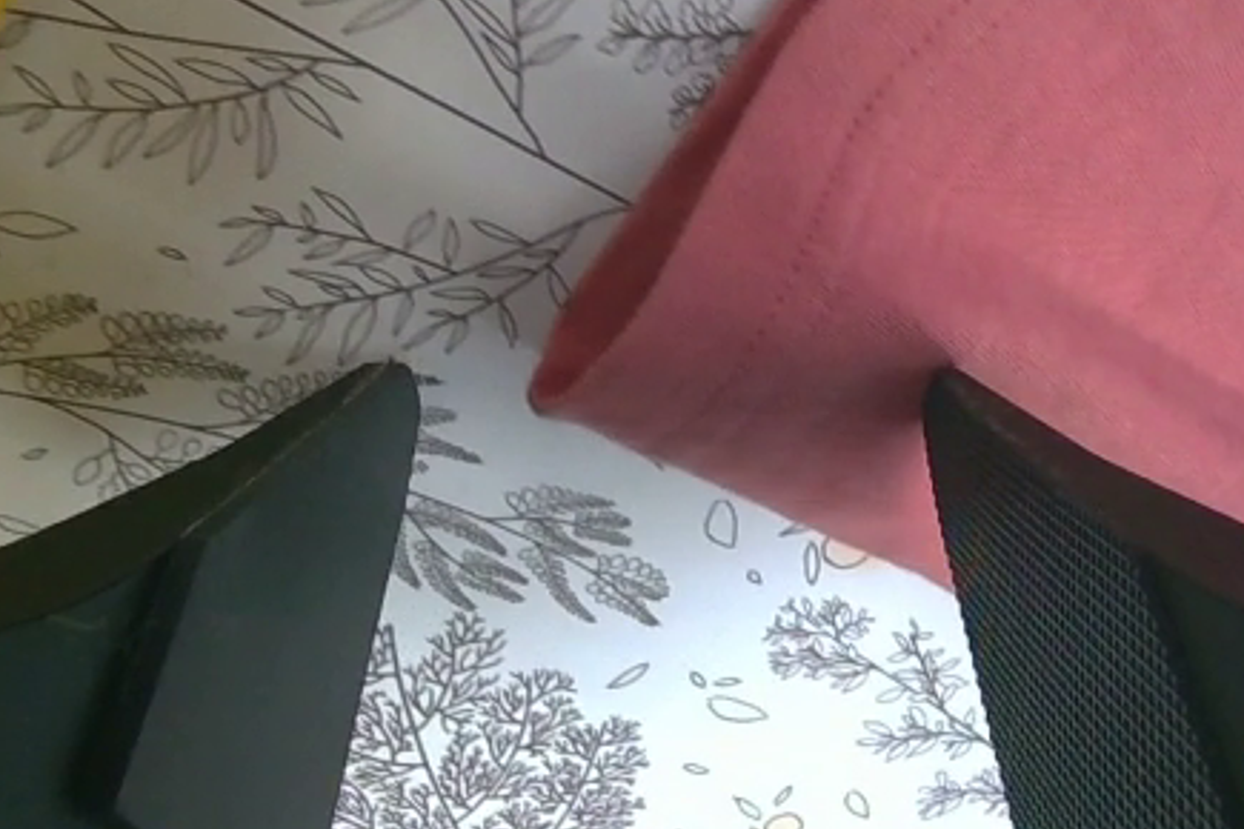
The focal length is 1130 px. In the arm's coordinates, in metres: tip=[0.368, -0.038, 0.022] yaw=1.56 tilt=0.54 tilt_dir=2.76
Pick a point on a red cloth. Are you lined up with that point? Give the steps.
Red cloth: pixel (1171, 107)
Where the gripper would land: (659, 394)
Offset right in the picture ≈ 0.071 m
Offset up in the picture ≈ 0.036 m
Picture right, in the arm's axes = (cos(yaw), sin(yaw)) = (cos(1.56), sin(1.56)) = (0.011, 1.000)
Picture up, in the arm's axes = (-sin(yaw), cos(yaw)) = (-1.000, 0.011)
Move = offset right * picture right + offset up * picture up = 0.071 * (0.011, 1.000) + 0.036 * (-1.000, 0.011) = (-0.035, 0.071) m
New position = tip + move = (0.368, -0.038) + (-0.035, 0.071) = (0.333, 0.033) m
Length of the move = sqrt((-0.035)^2 + 0.071^2) = 0.079 m
Lined up (within 0.02 m)? 0.079 >= 0.02, so no
